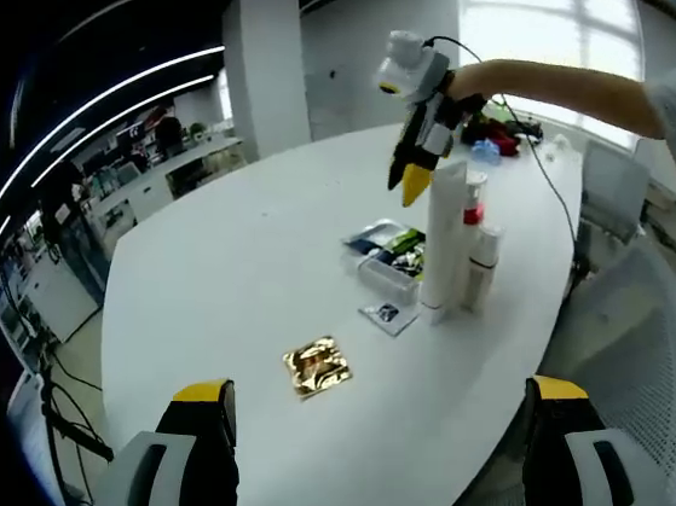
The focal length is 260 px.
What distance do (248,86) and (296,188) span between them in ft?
7.184

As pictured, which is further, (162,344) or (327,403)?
(162,344)

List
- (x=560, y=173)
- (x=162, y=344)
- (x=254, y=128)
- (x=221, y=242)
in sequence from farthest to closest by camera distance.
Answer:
(x=254, y=128), (x=560, y=173), (x=221, y=242), (x=162, y=344)

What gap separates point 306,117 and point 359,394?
307.2cm

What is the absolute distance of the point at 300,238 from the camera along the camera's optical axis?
47.7cm

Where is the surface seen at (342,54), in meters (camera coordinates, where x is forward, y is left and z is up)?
(2.403, 0.041, 2.390)

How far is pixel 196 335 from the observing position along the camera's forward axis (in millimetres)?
320

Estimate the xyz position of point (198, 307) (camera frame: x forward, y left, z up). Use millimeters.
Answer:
(367, 230, -82)

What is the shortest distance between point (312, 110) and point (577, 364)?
145.71 inches

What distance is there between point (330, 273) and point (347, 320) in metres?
0.094

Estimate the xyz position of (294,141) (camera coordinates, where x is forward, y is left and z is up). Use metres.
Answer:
(2.769, 0.535, 1.295)

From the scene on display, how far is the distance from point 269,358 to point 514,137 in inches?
51.74

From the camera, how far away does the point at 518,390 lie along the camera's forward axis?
0.187 m

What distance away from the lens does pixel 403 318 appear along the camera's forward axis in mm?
295

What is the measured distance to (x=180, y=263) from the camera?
484 mm

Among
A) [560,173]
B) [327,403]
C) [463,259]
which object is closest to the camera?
[327,403]

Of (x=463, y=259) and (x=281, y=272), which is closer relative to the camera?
(x=463, y=259)

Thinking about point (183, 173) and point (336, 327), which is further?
point (183, 173)

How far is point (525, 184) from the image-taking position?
23.17 inches

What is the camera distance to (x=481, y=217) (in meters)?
0.238

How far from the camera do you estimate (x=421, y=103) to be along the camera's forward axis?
26.0cm

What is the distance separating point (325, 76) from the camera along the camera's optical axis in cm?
271.3

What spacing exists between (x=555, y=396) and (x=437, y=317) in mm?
215
